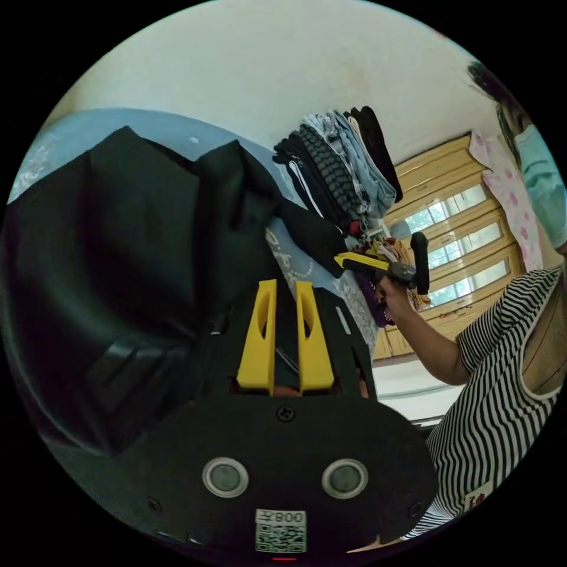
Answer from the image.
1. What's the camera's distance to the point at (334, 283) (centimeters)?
64.1 cm
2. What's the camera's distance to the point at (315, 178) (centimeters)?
57.5 cm
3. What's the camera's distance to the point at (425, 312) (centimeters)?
170.7 cm
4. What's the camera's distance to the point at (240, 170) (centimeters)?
32.1 cm
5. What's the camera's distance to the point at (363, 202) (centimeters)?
53.7 cm
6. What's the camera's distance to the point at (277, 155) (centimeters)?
62.3 cm
